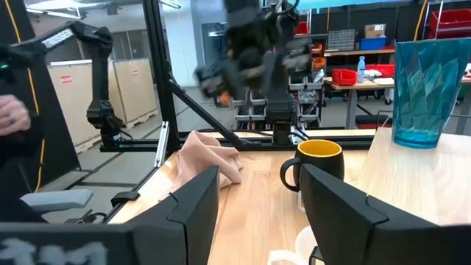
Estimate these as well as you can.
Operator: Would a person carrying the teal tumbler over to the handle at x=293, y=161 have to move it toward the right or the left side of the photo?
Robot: left
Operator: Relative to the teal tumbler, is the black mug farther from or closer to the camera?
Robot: farther
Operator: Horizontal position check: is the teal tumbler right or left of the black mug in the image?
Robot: right
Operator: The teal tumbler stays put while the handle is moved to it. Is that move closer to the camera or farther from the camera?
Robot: closer
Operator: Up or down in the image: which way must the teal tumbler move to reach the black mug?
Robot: down
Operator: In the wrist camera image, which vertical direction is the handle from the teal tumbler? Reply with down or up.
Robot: down
